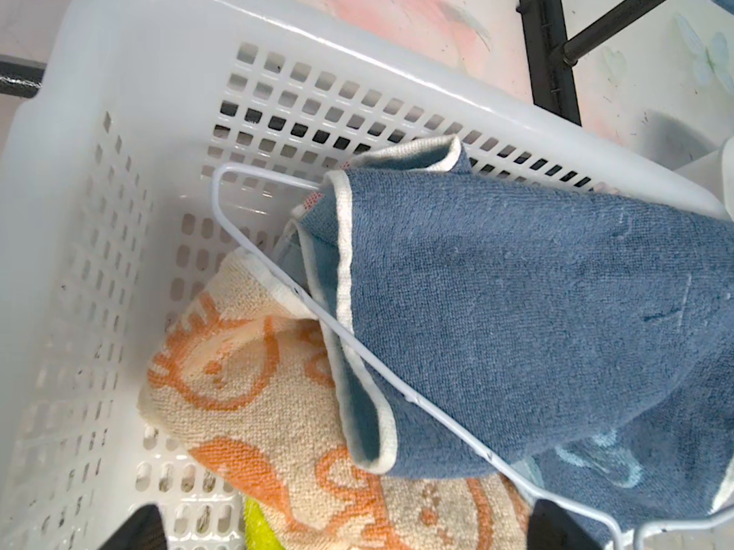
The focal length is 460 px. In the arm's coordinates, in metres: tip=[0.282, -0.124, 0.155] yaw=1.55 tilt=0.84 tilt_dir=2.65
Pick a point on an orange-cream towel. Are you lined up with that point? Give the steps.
Orange-cream towel: pixel (258, 420)
Going straight down, the gripper lands at: (254, 459)
Gap right in the picture ~ 0.002 m
Gap up in the picture ~ 0.012 m
Picture right, in the arm's axes = (cos(yaw), sin(yaw)) = (cos(1.55), sin(1.55)) = (0.021, 1.000)
Picture up, in the arm's axes = (-sin(yaw), cos(yaw)) = (-1.000, 0.021)
Move = gap right * picture right + gap up * picture up = 0.002 * (0.021, 1.000) + 0.012 * (-1.000, 0.021) = (-0.012, 0.002) m
Goal = tip + move = (0.282, -0.124) + (-0.012, 0.002) = (0.270, -0.122) m
Length of the move = sqrt((-0.012)**2 + 0.002**2) = 0.012 m
Lined up (within 0.02 m)? 0.012 < 0.02, so yes
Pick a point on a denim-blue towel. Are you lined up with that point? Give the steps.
Denim-blue towel: pixel (557, 306)
Going straight down, the gripper lands at: (254, 459)
Gap right in the picture ~ 0.129 m
Gap up in the picture ~ 0.054 m
Picture right, in the arm's axes = (cos(yaw), sin(yaw)) = (cos(1.55), sin(1.55)) = (0.021, 1.000)
Picture up, in the arm's axes = (-sin(yaw), cos(yaw)) = (-1.000, 0.021)
Move = gap right * picture right + gap up * picture up = 0.129 * (0.021, 1.000) + 0.054 * (-1.000, 0.021) = (-0.051, 0.130) m
Goal = tip + move = (0.282, -0.124) + (-0.051, 0.130) = (0.231, 0.006) m
Length of the move = sqrt((-0.051)**2 + 0.130**2) = 0.140 m
Lined up (within 0.02 m)? 0.140 >= 0.02, so no
